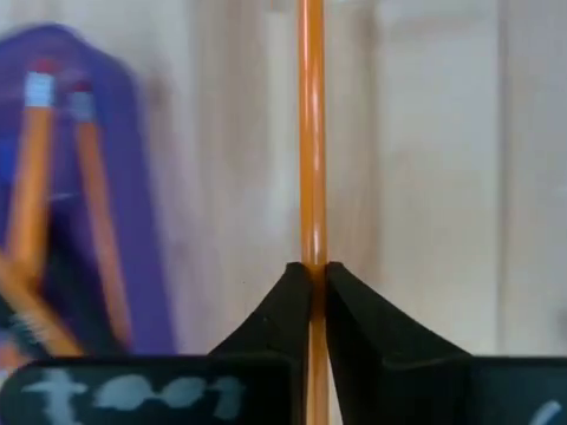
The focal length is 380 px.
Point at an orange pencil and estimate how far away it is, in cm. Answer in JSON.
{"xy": [89, 149], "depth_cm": 18.6}
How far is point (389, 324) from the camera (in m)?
0.070
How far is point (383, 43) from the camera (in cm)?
14.6
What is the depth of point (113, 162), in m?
0.184
